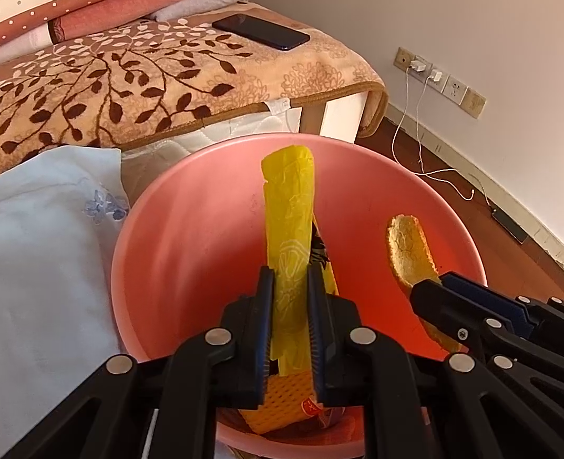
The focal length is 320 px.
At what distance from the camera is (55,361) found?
0.479ft

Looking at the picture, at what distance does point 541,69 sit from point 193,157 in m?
1.133

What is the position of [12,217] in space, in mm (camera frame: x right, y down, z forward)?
(-213, -2, 191)

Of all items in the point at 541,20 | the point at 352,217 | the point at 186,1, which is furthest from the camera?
the point at 541,20

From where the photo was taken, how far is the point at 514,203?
0.971 metres

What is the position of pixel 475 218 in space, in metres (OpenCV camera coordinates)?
(0.665, -0.021, 0.976)

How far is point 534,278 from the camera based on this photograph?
2.758ft

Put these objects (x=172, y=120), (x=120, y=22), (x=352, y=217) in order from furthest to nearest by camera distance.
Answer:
1. (x=120, y=22)
2. (x=172, y=120)
3. (x=352, y=217)

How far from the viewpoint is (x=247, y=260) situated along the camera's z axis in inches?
12.97

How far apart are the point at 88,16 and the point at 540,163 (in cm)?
132.8

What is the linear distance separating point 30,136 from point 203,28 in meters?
0.324

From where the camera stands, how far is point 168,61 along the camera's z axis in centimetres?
35.2

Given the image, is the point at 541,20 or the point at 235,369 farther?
the point at 541,20

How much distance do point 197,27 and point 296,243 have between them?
48.2 cm

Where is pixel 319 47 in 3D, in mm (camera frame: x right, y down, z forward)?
(56, -270, 428)

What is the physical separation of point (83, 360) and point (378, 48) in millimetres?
1458

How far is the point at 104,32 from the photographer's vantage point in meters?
0.407

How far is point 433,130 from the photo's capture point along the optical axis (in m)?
1.172

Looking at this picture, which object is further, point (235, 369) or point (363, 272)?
point (363, 272)

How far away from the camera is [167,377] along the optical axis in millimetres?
66

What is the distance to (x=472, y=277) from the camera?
179 millimetres

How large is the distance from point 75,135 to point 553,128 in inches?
49.27

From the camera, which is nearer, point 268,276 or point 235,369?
point 235,369
